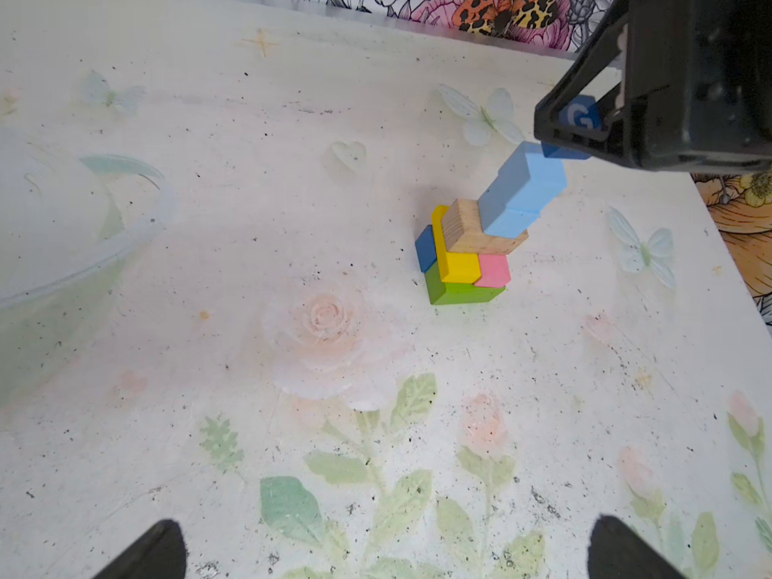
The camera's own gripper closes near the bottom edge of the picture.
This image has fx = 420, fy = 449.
Left of the end effector or right of it, where's the tower at (473, 251)? right
What forward advance puts the fingertips level with the tower at (473, 251)? Report lengths in millimetres. 258
